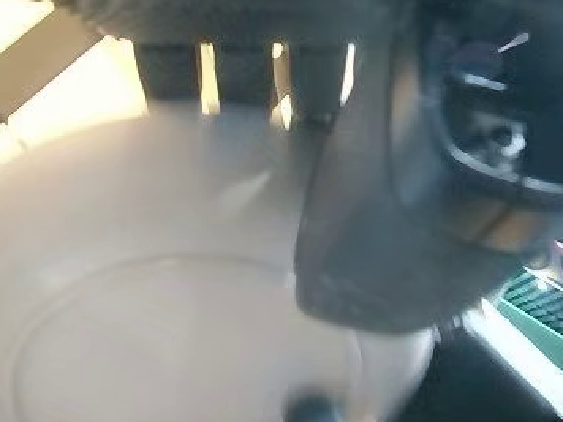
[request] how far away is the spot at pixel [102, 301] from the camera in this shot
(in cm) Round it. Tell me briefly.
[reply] The spot at pixel [102, 301] is at a depth of 11 cm.
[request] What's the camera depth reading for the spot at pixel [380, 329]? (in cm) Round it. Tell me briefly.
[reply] The spot at pixel [380, 329] sits 10 cm from the camera.
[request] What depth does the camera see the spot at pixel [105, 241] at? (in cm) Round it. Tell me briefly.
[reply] From where the picture was taken, the spot at pixel [105, 241] is about 11 cm away.
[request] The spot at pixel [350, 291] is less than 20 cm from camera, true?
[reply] yes
